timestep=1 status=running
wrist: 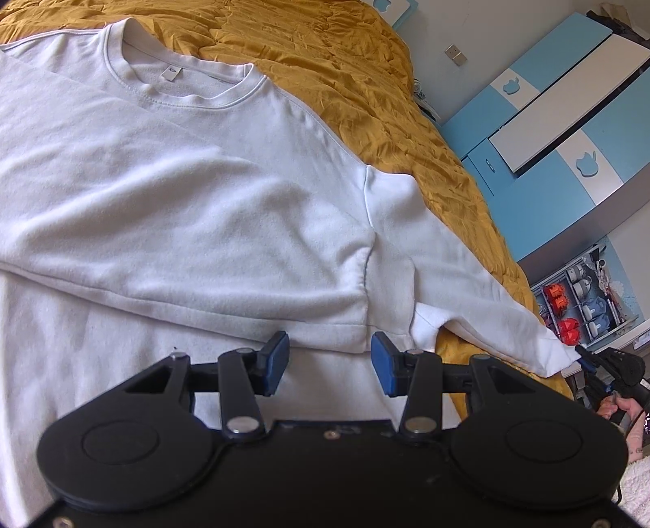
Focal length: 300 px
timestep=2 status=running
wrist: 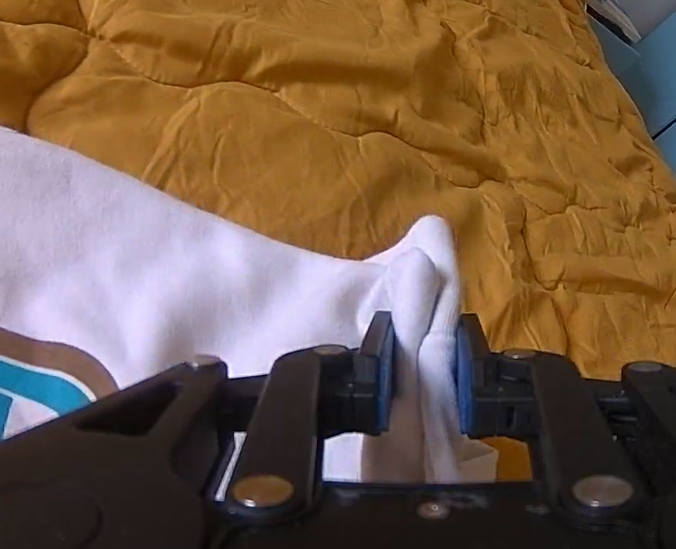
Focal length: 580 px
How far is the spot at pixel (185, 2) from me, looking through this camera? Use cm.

36.5

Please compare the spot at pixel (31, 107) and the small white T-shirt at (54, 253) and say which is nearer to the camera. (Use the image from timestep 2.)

small white T-shirt at (54, 253)

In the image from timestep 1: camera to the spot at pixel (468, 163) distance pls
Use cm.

174.3

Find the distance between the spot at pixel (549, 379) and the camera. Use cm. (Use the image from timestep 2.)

9.0

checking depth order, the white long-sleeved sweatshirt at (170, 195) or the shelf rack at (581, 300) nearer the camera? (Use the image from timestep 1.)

white long-sleeved sweatshirt

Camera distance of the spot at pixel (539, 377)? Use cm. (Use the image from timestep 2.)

9.1

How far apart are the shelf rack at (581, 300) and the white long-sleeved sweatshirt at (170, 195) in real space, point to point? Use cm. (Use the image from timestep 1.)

194.6

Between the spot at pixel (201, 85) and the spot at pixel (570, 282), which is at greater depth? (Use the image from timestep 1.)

spot at pixel (570, 282)

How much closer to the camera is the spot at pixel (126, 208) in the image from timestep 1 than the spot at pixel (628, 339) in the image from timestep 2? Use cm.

29.9

